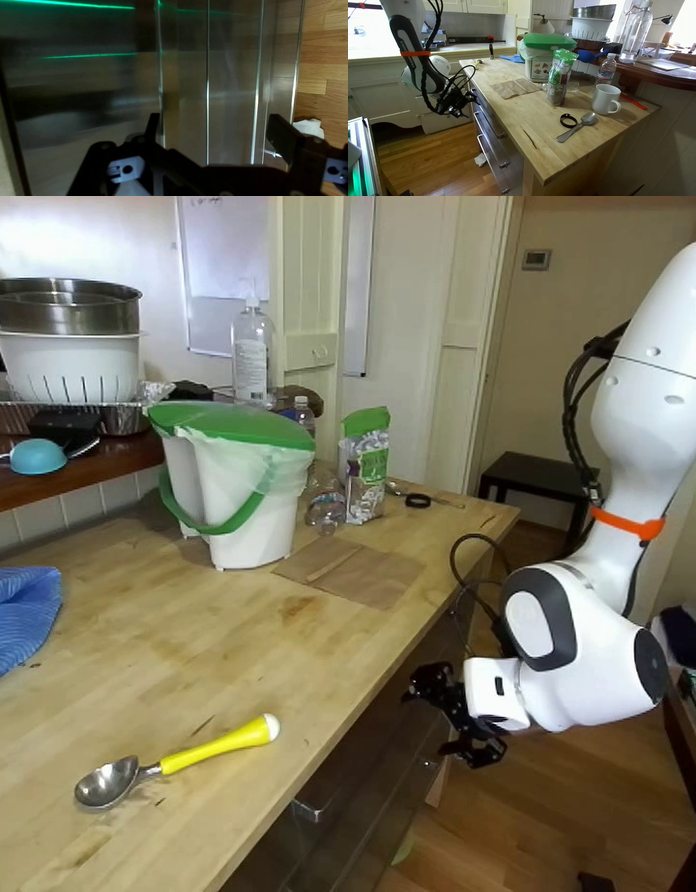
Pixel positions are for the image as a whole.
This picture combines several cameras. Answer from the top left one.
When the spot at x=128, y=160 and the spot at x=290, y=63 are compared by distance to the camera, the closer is the spot at x=128, y=160.
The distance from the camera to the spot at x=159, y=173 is 94 millimeters.
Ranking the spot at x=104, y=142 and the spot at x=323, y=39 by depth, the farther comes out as the spot at x=323, y=39.
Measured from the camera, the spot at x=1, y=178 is 87 millimeters away.
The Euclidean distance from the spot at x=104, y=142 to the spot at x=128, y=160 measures 17 millimeters.
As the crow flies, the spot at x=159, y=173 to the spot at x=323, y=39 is 855 millimeters.
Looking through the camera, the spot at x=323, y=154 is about 97 millimeters away.
